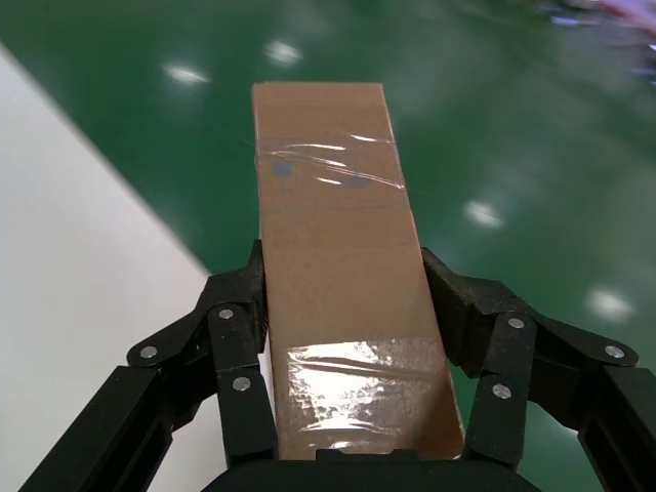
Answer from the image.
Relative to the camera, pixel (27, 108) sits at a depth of 77cm.
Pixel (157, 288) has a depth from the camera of 65cm.
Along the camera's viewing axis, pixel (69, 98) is 81cm out.
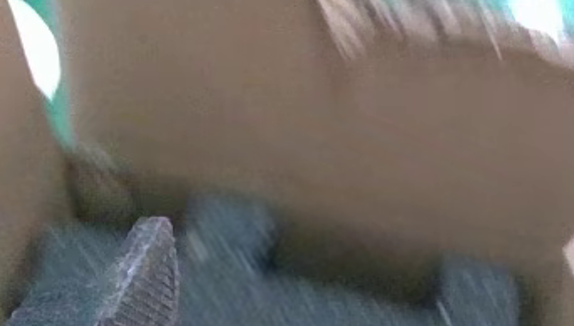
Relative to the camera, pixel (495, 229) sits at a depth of 37cm.
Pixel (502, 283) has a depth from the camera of 38cm.
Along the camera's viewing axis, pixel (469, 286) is 37cm out.
